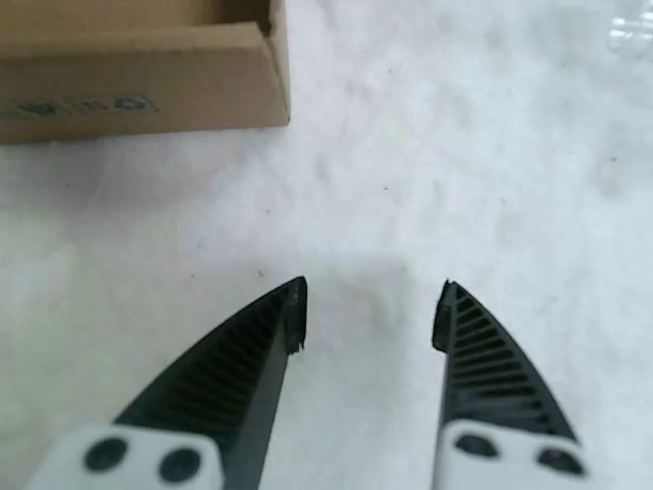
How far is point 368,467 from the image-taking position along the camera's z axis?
6.32 inches

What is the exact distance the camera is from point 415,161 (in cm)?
17.6

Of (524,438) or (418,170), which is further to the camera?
(418,170)

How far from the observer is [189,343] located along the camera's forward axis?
0.164 metres

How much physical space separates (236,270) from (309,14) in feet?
0.342

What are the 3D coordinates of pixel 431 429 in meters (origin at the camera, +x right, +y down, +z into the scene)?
(0.033, 0.065, 0.162)

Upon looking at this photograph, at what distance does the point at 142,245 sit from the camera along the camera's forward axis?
0.170m

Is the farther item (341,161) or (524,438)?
(341,161)

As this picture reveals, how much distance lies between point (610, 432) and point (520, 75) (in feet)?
0.445

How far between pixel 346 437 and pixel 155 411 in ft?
0.300

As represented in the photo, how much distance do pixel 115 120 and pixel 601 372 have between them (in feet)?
0.629

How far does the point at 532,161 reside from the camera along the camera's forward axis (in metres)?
0.176

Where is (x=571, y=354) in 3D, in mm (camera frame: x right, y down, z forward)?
(85, 39, 166)

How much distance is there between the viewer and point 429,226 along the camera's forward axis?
0.173 meters

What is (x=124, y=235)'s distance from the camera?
0.170 m

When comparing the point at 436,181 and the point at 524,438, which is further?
the point at 436,181

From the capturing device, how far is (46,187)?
17.2cm

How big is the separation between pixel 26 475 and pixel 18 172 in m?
0.109

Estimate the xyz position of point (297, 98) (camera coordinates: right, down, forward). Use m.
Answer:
(-0.015, -0.057, 0.178)

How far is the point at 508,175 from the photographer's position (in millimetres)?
175

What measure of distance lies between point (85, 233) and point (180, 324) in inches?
1.94
